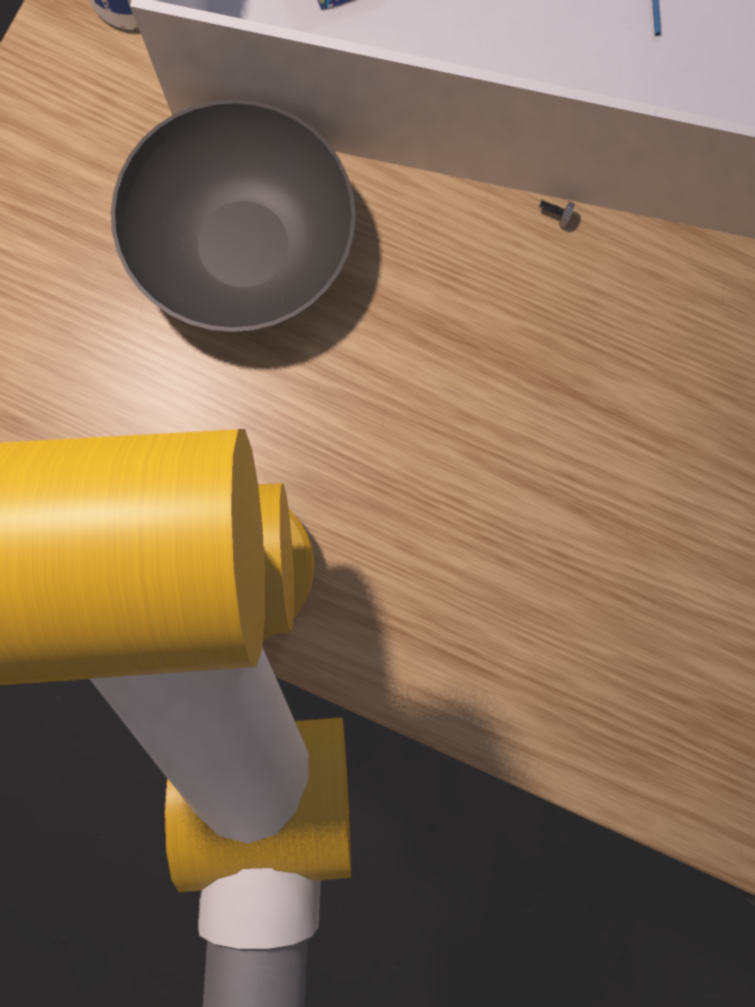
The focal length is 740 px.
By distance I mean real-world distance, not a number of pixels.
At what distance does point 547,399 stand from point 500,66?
0.945 feet

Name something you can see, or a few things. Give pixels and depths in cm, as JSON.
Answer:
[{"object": "bolt", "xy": [558, 210], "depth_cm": 60.4}]

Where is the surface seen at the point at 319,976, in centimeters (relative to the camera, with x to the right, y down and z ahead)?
(-9.7, 79.9, 125.4)

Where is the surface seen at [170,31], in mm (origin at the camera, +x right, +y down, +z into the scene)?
(-143, -325, 511)

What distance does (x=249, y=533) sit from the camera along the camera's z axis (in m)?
0.28

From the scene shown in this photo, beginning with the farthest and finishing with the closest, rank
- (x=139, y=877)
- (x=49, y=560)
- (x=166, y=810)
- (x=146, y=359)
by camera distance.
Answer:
1. (x=139, y=877)
2. (x=146, y=359)
3. (x=166, y=810)
4. (x=49, y=560)

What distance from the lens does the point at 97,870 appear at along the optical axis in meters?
1.26

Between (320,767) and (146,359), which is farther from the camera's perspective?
(146,359)

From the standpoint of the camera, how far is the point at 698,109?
628 millimetres

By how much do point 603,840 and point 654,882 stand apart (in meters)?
0.11

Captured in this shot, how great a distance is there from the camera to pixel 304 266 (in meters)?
0.60

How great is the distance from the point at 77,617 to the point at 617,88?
24.62 inches

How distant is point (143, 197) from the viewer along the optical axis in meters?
0.57

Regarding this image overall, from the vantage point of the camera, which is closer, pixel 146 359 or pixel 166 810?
pixel 166 810

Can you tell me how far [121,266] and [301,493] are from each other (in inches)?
9.27

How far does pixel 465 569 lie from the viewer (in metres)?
0.58

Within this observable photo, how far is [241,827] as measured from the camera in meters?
0.39

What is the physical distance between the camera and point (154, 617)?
24.3cm
